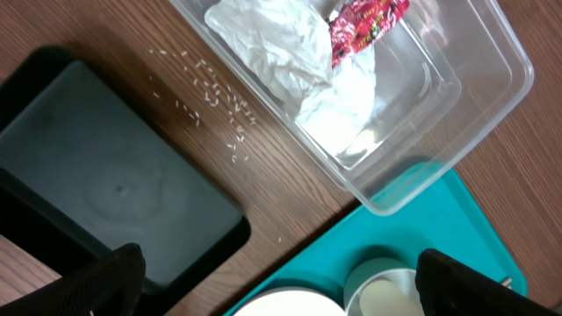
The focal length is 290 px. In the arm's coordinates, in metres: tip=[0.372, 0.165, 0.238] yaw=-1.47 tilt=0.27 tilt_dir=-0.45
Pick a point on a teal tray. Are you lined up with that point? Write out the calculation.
Teal tray: pixel (442, 223)
Where the gripper would land: (251, 139)
Gap right in the image ≈ 0.258 m
Gap up in the image ≈ -0.119 m
Image right, in the arm's axes = (cos(yaw), sin(yaw)) = (cos(-1.47), sin(-1.47)) = (0.101, -0.995)
Image up, in the arm's axes = (-sin(yaw), cos(yaw)) = (0.995, 0.101)
Move = gap right · image right + gap up · image up = 0.258 · (0.101, -0.995) + (-0.119) · (0.995, 0.101) = (-0.092, -0.269) m
New position = tip + move = (0.372, 0.165) + (-0.092, -0.269) = (0.280, -0.104) m
Length of the move = √((-0.092)² + (-0.269)²) = 0.284 m
Lined up (within 0.02 m)? 0.284 ≥ 0.02, so no
